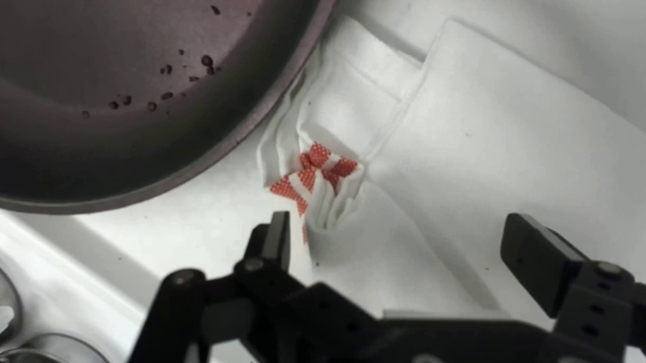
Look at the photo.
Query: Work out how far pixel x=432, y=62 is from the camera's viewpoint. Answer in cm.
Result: 19.2
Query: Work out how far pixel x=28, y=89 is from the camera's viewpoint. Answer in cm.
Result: 23.1
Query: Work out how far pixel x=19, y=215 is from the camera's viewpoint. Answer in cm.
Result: 23.9
